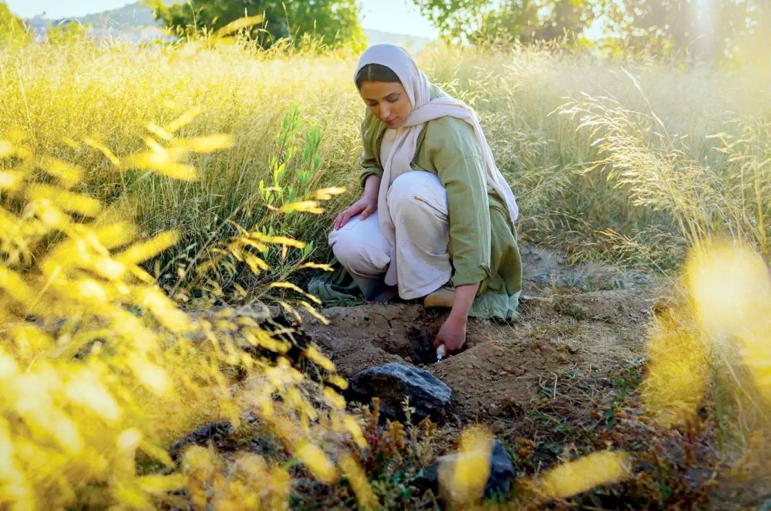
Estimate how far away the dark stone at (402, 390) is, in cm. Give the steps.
Endpoints: (349, 385), (451, 399)
Actual size ~ 32.1 cm
Size in pixels = sqrt((451 - 349)**2 + (399 - 385)**2) = 103 px
Focal length ~ 680 px
Depth = focal length * actual size / size in pixels = 680 * 32.1 / 103 = 211.9 cm
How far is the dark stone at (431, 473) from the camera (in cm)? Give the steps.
Endpoints: (413, 484), (509, 455)
Actual size ~ 24.1 cm
Size in pixels = sqrt((509 - 413)**2 + (484 - 455)**2) = 100 px
Depth = focal length * actual size / size in pixels = 680 * 24.1 / 100 = 163.9 cm
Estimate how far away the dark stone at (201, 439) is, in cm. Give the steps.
Endpoints: (168, 450), (232, 429)
Actual size ~ 18.1 cm
Size in pixels = sqrt((232 - 168)**2 + (450 - 429)**2) = 67 px
Depth = focal length * actual size / size in pixels = 680 * 18.1 / 67 = 183.7 cm
